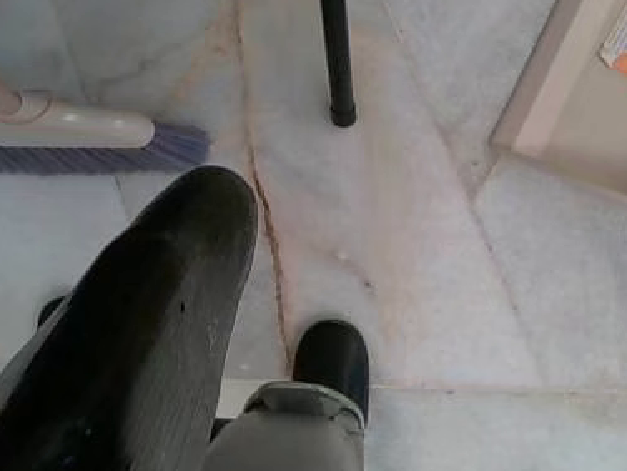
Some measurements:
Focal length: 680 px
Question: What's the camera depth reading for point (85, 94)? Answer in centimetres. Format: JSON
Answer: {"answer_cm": 69.5}

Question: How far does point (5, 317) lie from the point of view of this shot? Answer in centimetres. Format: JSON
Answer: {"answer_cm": 70.8}

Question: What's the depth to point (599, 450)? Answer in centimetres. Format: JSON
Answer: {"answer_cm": 62.5}

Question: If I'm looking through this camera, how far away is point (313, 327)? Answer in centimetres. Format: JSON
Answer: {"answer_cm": 66.0}

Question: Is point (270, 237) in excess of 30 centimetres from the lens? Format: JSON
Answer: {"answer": true}

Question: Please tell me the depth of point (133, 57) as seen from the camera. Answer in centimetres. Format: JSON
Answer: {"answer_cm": 68.8}

